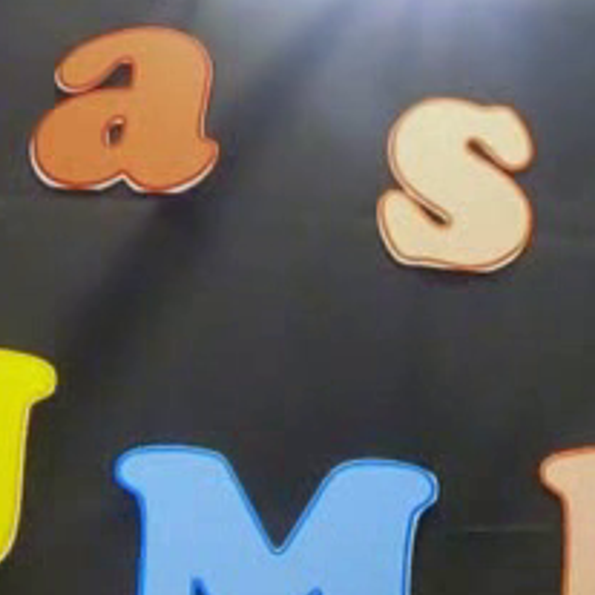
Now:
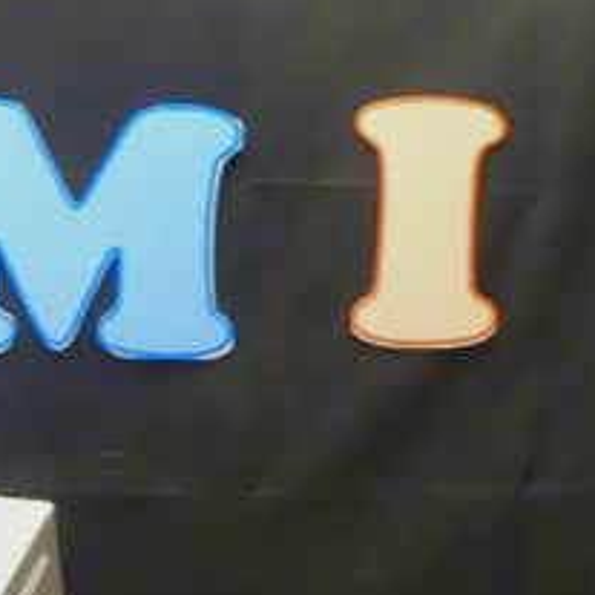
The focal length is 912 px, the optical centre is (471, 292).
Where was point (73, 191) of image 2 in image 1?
[274, 537]
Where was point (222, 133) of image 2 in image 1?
[418, 487]
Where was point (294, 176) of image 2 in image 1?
[484, 524]
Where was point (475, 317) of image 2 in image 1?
out of view
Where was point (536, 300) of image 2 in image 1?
out of view
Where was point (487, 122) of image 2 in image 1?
out of view
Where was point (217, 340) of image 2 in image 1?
out of view
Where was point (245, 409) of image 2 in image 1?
out of view
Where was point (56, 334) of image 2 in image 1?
out of view
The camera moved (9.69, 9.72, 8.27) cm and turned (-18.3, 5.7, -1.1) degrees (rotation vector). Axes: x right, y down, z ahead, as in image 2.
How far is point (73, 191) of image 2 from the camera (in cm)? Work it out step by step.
Same point in image 1: (274, 537)
Lens distortion: too large to triangulate
Estimated depth ≈ 83.6 cm
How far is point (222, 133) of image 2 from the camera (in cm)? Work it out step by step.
Same point in image 1: (418, 487)
Lens distortion: too large to triangulate
Estimated depth ≈ 86.4 cm
